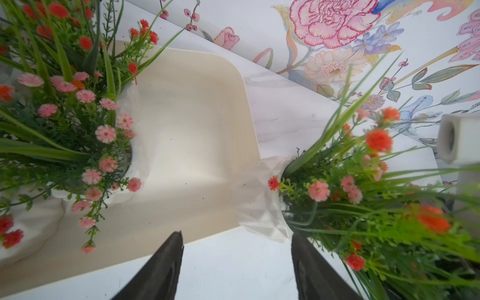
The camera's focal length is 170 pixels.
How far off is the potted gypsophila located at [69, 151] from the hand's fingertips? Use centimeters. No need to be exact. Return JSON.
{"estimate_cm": 14}
